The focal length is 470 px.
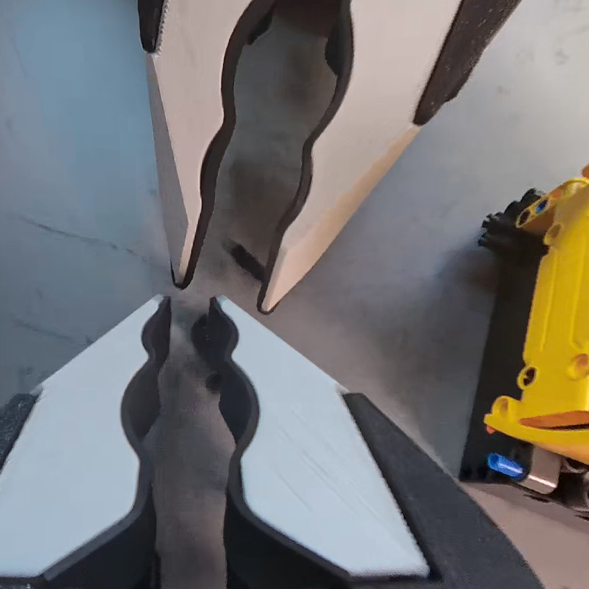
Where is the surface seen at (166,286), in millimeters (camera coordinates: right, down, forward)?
(-48, -2, 164)

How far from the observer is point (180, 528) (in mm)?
137

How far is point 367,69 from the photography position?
12.8cm

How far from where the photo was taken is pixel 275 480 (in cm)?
7.4

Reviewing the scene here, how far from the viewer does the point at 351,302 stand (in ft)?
0.597

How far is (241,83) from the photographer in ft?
0.670

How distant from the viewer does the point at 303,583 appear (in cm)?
6.5

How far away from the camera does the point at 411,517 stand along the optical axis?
0.072 metres

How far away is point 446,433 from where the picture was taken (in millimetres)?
174

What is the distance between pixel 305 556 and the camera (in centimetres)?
6.3
